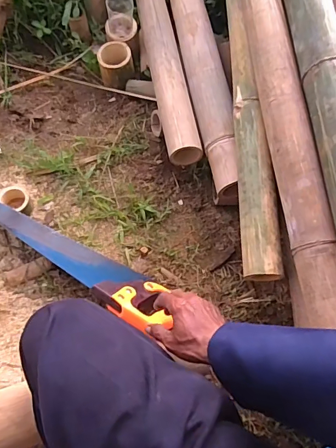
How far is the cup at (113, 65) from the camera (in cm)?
96.5
